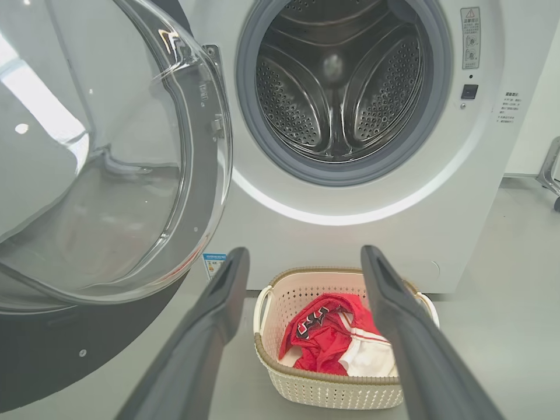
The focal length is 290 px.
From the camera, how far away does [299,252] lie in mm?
580

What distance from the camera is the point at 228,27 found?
1.450ft

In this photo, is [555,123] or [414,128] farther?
[555,123]

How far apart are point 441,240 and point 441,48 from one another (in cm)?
36.5

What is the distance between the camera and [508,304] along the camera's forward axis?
2.298ft

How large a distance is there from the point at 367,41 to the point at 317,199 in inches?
15.39

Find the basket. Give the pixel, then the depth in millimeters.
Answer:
(330, 394), 443 millimeters

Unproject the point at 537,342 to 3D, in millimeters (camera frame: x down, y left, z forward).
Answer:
(321, -623, 611)

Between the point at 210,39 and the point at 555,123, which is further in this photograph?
the point at 555,123

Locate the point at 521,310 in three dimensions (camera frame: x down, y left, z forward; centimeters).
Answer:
(26.8, -64.9, 69.2)

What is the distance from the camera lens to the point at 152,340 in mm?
541

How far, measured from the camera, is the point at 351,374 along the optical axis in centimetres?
46.3

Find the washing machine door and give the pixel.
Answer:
(72, 157)

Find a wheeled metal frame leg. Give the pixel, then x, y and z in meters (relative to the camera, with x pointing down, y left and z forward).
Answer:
(547, 174), at (-0.151, -1.101, 1.072)

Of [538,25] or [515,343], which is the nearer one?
[538,25]

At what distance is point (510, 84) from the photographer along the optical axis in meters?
0.404

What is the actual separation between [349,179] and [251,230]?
0.240m

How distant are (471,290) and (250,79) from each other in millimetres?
763

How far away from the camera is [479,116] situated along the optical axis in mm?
443

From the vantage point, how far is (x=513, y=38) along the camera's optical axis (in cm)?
37.7
